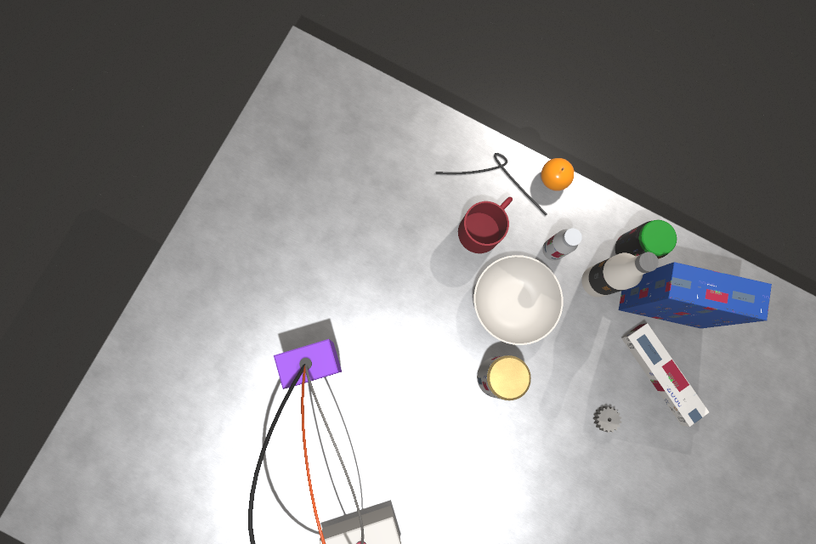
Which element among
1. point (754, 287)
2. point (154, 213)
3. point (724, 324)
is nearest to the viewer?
point (754, 287)

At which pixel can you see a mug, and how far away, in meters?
[484, 226], 1.243 meters

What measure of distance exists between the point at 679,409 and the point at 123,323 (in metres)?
1.001

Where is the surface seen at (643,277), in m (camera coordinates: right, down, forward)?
(0.408, 0.010, 1.151)

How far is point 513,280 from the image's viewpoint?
1.232 meters

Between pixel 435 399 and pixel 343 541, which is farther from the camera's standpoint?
pixel 435 399

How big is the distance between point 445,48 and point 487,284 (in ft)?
3.804

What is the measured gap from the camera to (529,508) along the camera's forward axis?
1179 mm

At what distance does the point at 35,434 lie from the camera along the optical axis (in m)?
1.873

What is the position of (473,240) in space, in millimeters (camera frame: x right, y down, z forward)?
(113, -56, 1159)

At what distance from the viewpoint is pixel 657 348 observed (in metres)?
1.199

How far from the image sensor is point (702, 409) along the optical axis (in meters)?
1.188

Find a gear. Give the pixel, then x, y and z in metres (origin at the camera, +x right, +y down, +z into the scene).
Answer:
[607, 419], at (0.355, 0.263, 1.186)

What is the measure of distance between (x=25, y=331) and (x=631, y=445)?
1.666 m

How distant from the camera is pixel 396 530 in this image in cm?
107.2

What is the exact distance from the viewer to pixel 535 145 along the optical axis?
2.086 metres

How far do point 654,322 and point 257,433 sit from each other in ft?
2.463

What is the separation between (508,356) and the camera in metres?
1.107

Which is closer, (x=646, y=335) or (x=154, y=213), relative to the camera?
(x=646, y=335)
